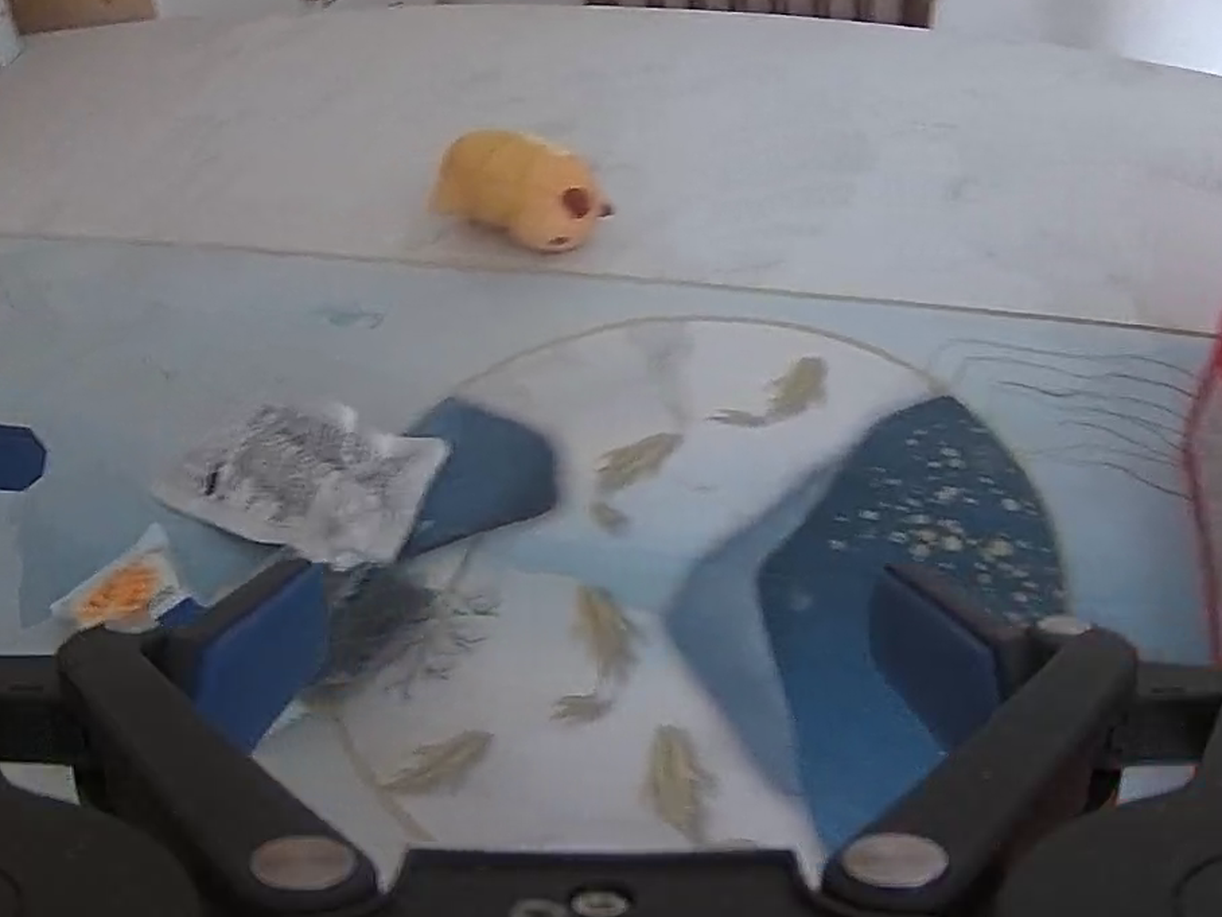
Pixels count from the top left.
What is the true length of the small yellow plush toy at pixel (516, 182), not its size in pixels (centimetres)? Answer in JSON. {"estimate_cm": 7.7}
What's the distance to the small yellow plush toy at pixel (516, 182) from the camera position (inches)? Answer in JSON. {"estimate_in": 17.0}
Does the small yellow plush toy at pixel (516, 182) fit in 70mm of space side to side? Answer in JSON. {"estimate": true}
